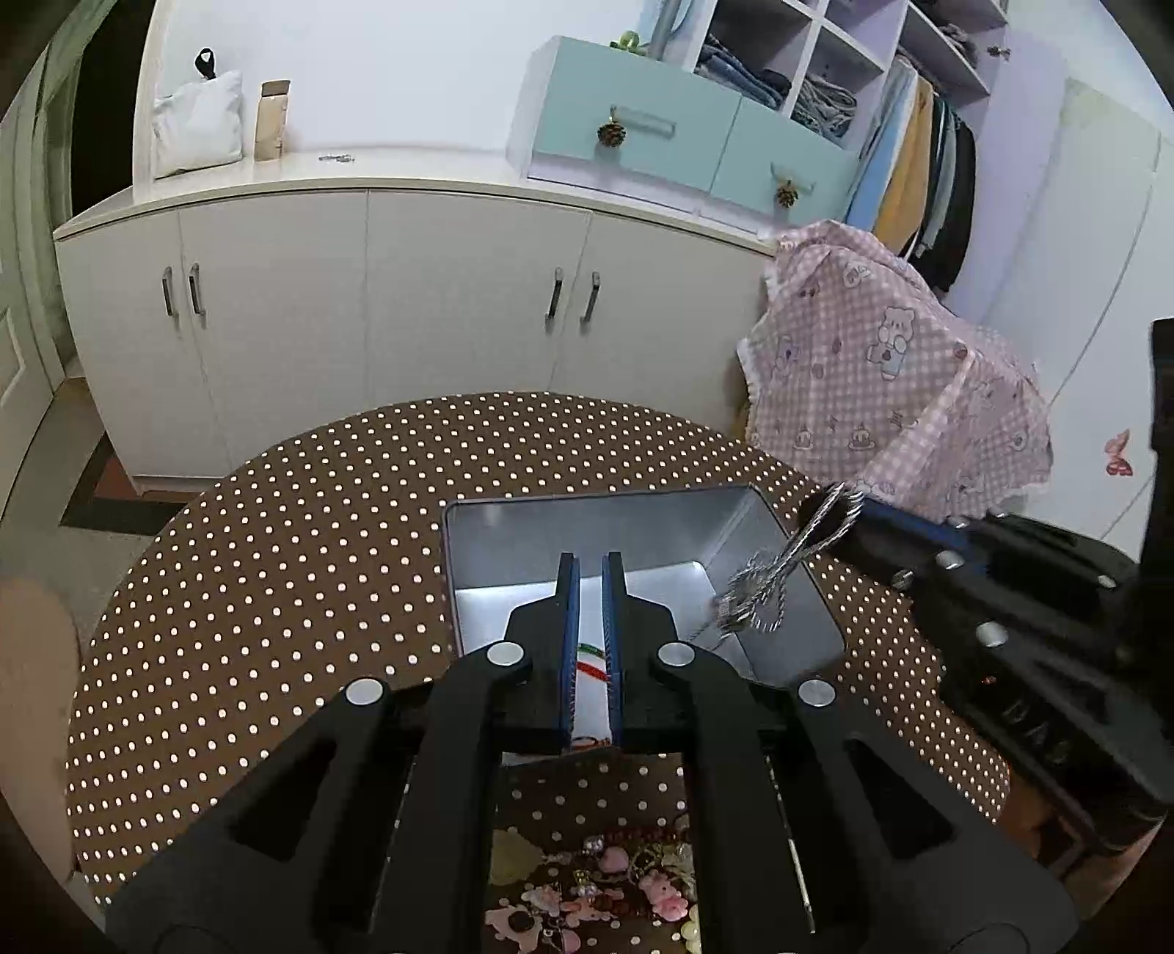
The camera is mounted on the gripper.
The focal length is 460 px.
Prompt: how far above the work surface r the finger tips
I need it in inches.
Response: To bring its tips level with the work surface, the hand must descend 3.1 in.

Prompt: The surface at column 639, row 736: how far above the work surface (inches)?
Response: Measured up from the work surface, the surface at column 639, row 736 is at 4.5 in.

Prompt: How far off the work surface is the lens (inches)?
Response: The lens's height over the work surface is 7.5 in.

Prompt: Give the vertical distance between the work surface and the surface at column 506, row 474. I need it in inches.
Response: Measured up from the work surface, the surface at column 506, row 474 is at 0.0 in.

